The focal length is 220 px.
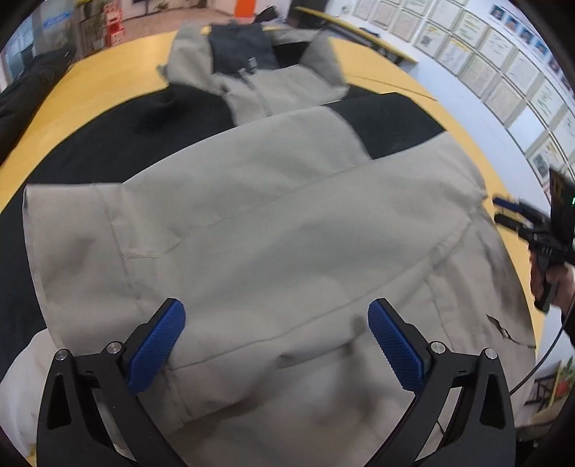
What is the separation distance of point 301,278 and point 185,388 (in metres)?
0.089

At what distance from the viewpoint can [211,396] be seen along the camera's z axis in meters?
0.087

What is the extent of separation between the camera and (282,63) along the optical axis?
0.810 ft

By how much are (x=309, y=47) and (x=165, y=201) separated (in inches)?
11.18

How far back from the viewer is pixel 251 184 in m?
0.145

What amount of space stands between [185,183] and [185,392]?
0.126 metres

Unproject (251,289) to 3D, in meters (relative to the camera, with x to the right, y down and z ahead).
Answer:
(-0.015, 0.028, 0.119)

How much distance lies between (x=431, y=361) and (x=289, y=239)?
9.9 centimetres

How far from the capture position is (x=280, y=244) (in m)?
0.129

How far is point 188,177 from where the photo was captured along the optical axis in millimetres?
137

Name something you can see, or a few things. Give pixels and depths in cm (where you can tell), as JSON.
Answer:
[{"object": "white cloth", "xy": [25, 388]}, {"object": "yellow table", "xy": [428, 97], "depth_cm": 51.7}]

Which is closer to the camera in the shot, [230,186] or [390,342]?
[390,342]

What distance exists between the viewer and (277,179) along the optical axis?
0.149 metres

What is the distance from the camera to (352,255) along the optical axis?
0.431 feet

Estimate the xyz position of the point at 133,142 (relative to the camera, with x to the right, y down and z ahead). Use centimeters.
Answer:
(-13.8, -9.1, 16.5)

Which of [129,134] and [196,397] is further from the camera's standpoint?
[129,134]

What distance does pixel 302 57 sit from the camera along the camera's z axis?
9.39 inches

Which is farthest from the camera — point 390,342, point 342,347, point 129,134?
point 129,134
